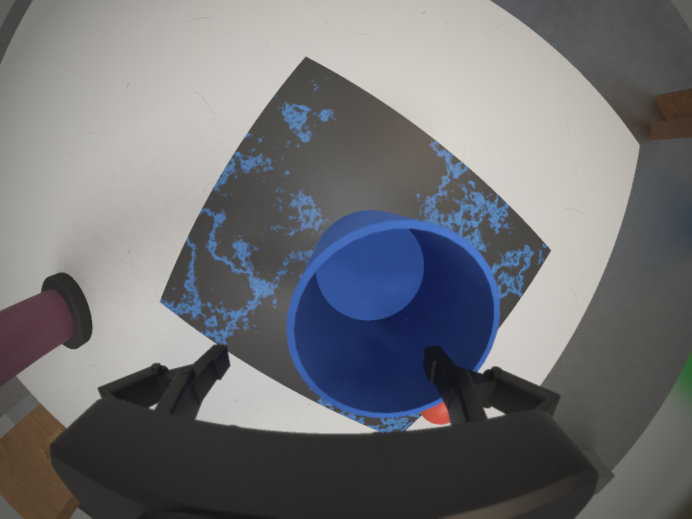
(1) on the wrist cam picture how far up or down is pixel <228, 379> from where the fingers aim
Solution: 8.5 centimetres down
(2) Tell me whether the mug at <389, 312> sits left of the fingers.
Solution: No
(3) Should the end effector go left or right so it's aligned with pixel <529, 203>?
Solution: Right
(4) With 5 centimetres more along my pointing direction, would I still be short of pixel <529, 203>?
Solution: Yes
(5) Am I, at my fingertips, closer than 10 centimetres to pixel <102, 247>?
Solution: No
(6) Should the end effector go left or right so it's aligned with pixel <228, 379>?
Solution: Left
